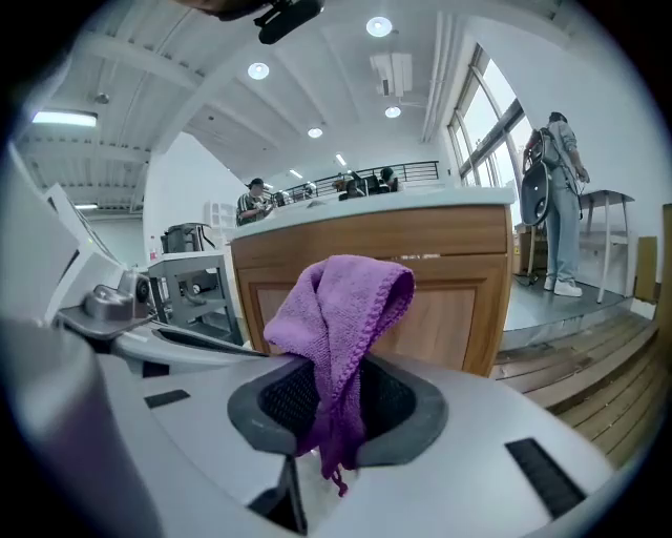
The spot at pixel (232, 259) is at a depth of 0.358 m.
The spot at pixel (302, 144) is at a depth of 4.896 m.
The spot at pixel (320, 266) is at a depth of 0.118 m.
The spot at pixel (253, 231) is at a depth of 0.320 m.
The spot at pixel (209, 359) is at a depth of 0.064 m.
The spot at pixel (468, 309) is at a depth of 0.212 m.
